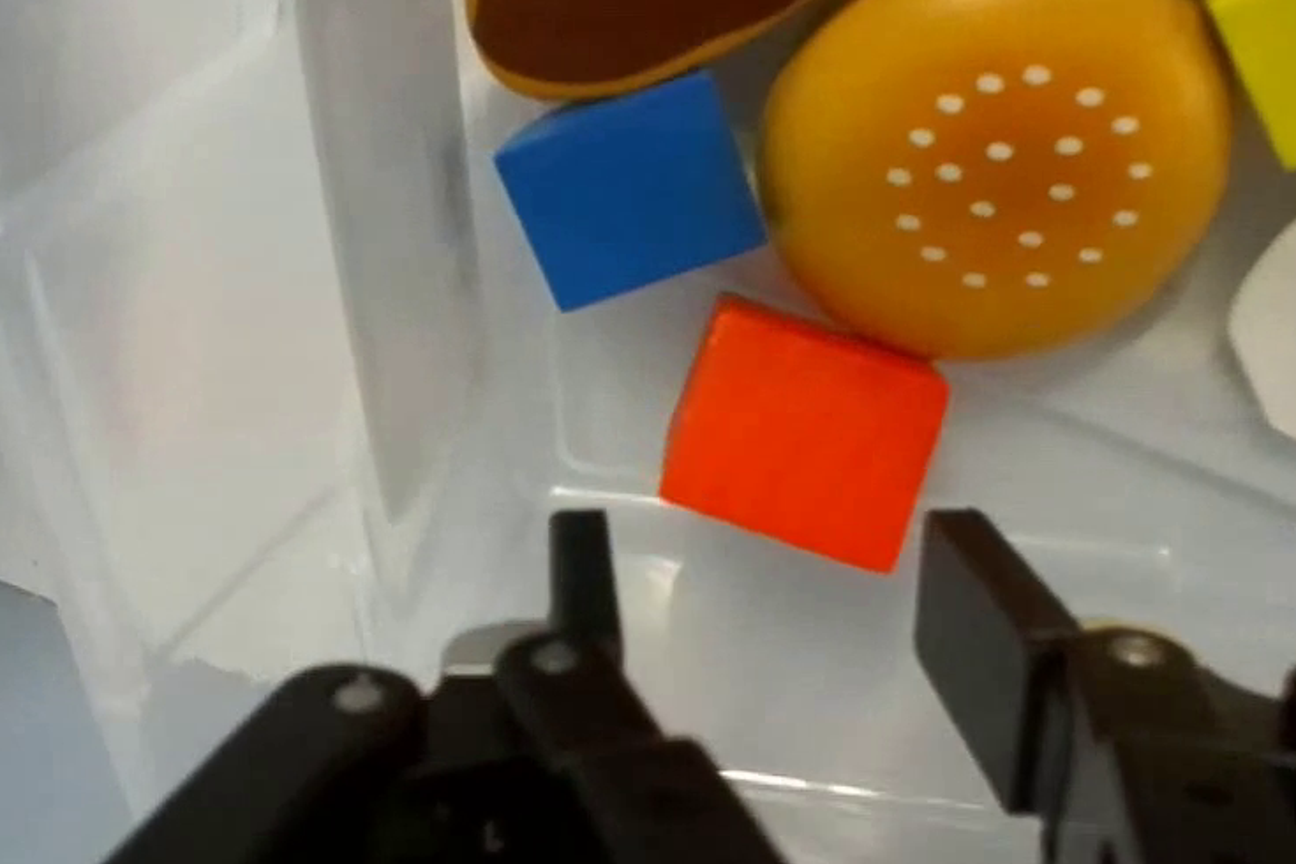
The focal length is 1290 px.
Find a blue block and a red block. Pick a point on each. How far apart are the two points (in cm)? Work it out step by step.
Blue block: at (632, 187), depth ≈ 20.8 cm
Red block: at (808, 431), depth ≈ 22.7 cm
Offset across the image ≈ 5.1 cm
Depth offset = 22.7 - 20.8 = 1.9 cm
Straight-line distance = √(offset across the image² + depth offset²) = √(5.1² + 1.9²) = 5.4 cm
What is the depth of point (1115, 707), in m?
0.114
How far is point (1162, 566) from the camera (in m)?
0.257
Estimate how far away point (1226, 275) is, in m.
0.217
